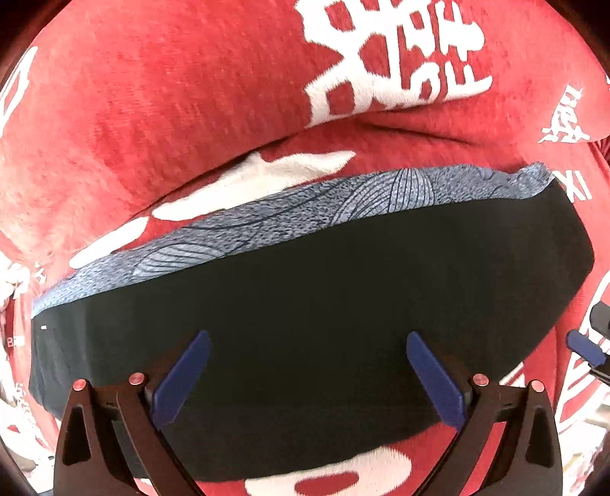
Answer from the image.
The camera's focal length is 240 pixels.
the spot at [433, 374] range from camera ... 8 centimeters
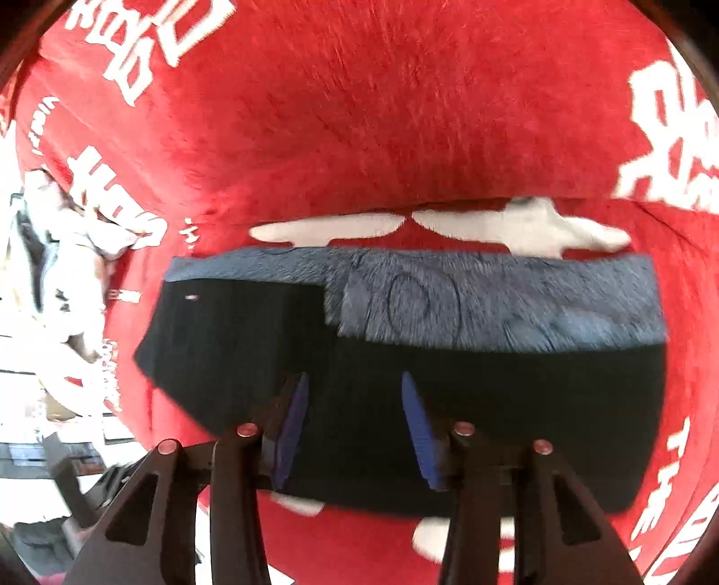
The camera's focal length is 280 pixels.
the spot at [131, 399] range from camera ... 43 centimeters
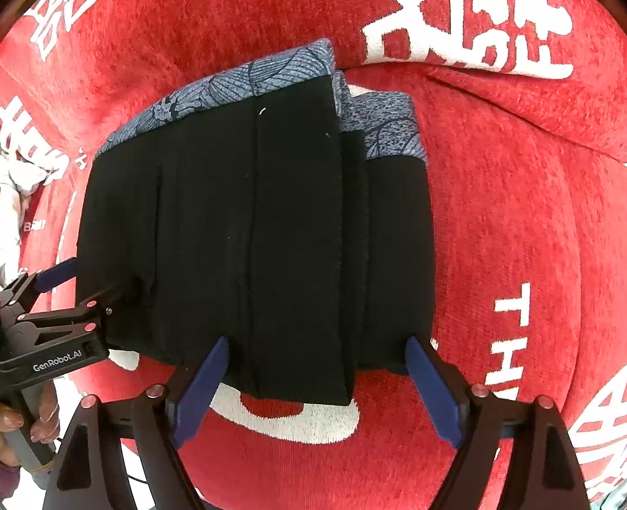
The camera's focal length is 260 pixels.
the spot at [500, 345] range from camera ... 12 centimeters
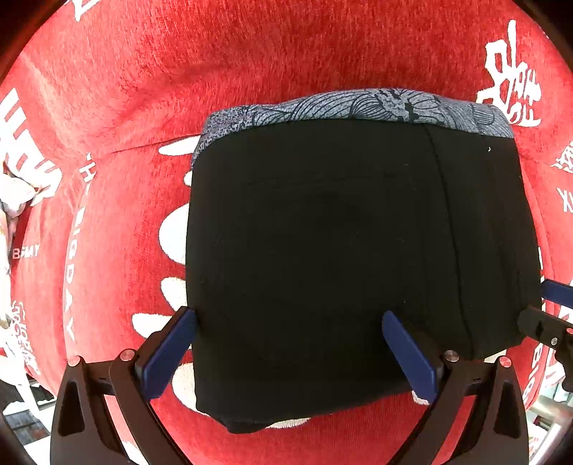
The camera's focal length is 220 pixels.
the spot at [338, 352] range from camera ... 10 centimeters
